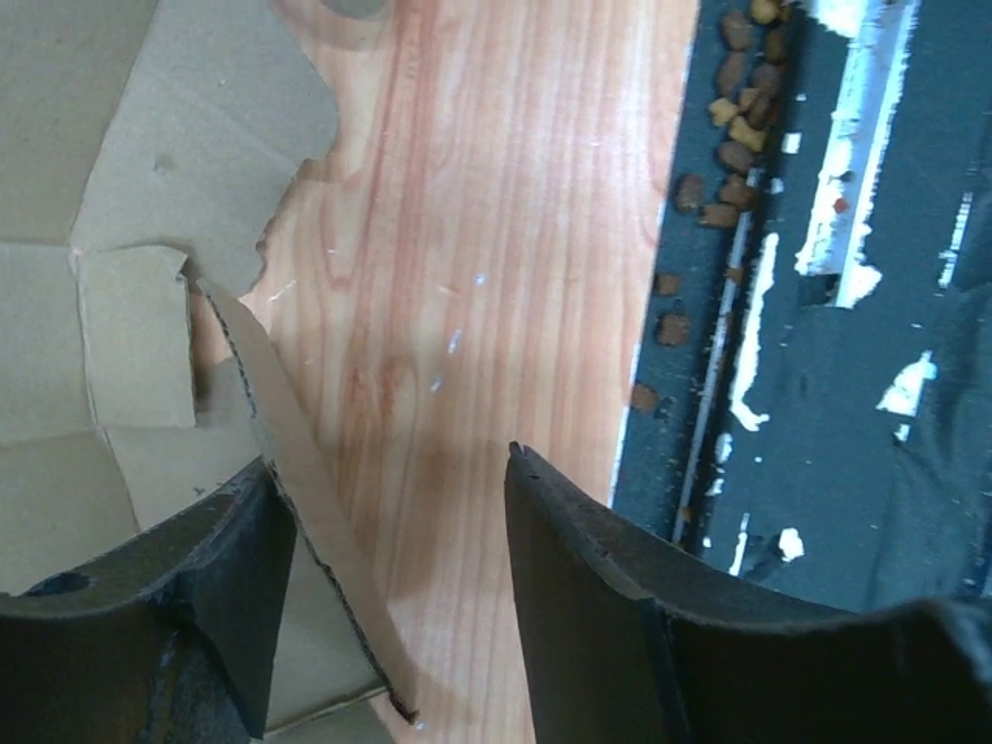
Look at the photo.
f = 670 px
the paper box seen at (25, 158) lateral side vs the fingertips	left
depth of the paper box (centimeters)	15.4
